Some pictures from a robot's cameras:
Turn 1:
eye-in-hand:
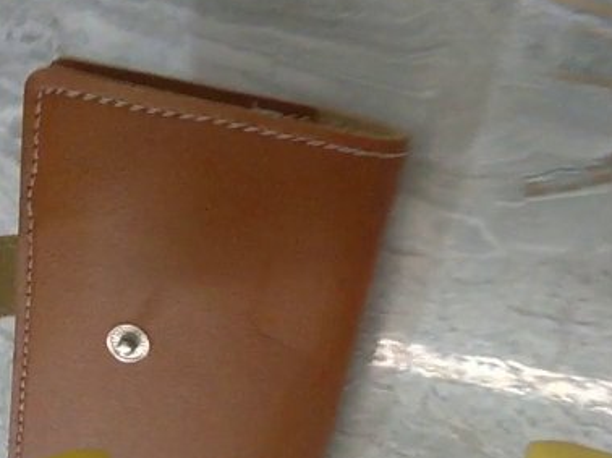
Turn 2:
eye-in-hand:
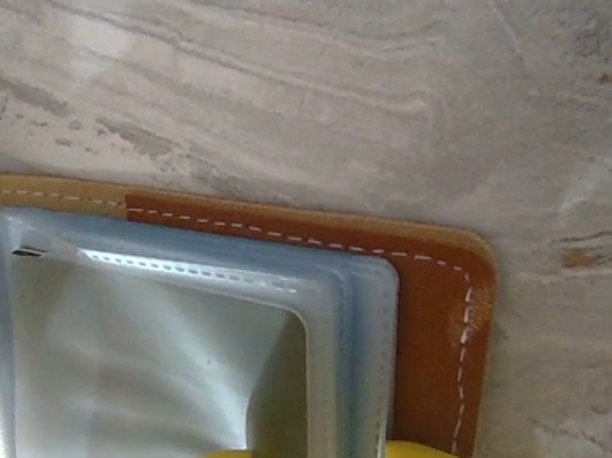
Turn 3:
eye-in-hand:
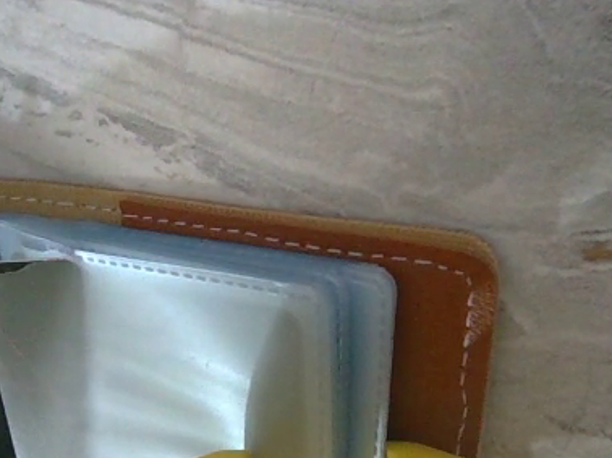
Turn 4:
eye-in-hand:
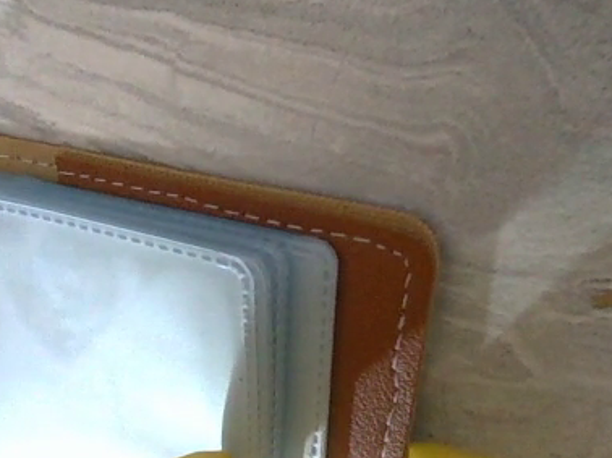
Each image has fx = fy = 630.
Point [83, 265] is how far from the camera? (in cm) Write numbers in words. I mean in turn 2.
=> Ten centimetres.
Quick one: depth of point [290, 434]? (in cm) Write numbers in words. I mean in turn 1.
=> Fourteen centimetres.
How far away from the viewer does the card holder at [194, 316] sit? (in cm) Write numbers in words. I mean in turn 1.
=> Thirteen centimetres.
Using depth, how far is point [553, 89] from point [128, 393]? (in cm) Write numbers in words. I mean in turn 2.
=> Seven centimetres.
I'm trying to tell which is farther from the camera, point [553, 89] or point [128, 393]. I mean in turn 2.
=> Point [128, 393].
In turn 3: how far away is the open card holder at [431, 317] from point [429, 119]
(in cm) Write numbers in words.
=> Three centimetres.
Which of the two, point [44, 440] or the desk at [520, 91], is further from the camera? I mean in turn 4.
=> Point [44, 440].
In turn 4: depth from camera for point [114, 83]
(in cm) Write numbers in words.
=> Nine centimetres.
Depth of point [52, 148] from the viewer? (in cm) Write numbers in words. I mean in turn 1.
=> Twelve centimetres.
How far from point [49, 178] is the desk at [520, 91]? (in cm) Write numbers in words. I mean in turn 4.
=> Seven centimetres.
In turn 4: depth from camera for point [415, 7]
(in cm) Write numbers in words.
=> Seven centimetres.
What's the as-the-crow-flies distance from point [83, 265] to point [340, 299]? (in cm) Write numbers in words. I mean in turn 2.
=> Four centimetres.
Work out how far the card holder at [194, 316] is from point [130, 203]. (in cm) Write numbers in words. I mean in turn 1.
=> Three centimetres.
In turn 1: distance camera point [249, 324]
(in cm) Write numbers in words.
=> Thirteen centimetres.
